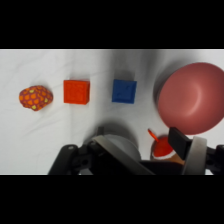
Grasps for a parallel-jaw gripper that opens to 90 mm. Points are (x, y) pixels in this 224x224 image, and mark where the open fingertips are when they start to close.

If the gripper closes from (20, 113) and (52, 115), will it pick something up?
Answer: No

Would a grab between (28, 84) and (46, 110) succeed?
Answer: Yes

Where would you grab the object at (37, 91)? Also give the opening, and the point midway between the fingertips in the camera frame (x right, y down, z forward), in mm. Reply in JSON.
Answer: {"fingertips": [[32, 82], [42, 113]], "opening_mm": 85, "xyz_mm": [-199, -41, 322]}

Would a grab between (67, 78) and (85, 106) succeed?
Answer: Yes

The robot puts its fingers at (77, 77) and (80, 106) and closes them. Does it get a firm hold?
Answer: Yes

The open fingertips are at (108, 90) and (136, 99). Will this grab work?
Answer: Yes

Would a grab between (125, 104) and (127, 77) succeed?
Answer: Yes

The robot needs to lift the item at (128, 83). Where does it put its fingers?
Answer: [[108, 89], [137, 92]]

